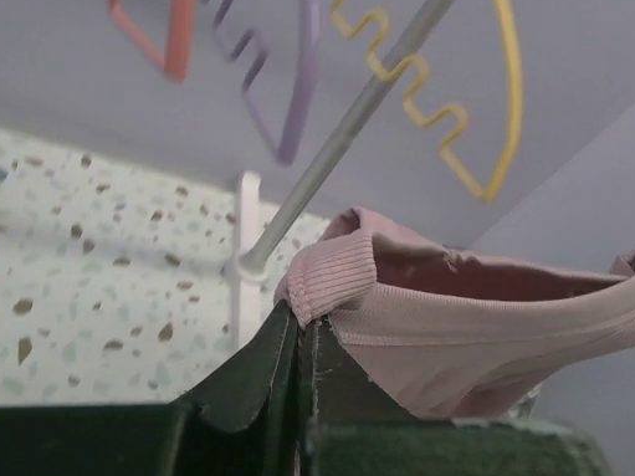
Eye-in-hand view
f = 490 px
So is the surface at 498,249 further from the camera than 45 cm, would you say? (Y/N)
Y
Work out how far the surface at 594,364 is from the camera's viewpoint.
78.7 cm
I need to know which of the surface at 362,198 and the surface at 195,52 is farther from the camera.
The surface at 362,198
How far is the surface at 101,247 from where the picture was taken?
55.9 cm
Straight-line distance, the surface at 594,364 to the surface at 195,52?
77.6 cm
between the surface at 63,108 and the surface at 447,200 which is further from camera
The surface at 447,200
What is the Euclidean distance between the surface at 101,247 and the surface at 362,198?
46.3 cm
